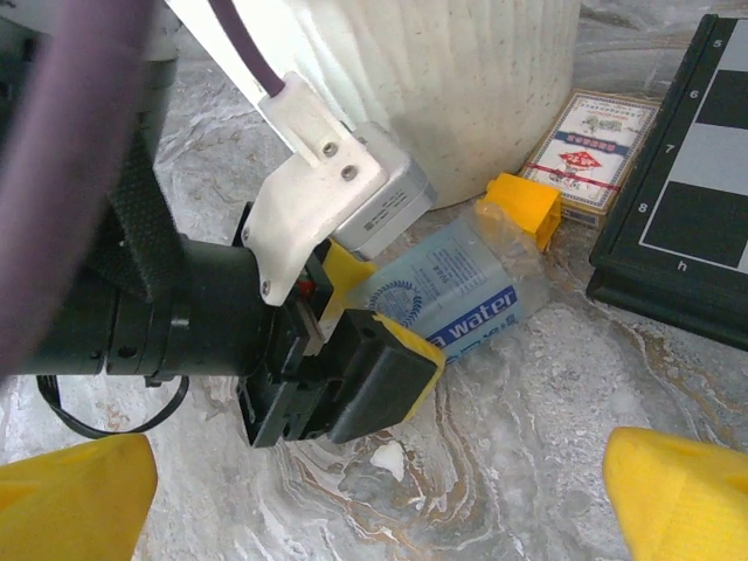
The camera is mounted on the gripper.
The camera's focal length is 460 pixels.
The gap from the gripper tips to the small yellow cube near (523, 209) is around 20.4 centimetres.
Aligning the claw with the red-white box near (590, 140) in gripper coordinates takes 13.4 centimetres right and 3.0 centimetres up.
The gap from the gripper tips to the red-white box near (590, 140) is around 26.3 centimetres.
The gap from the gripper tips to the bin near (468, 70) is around 18.2 centimetres.
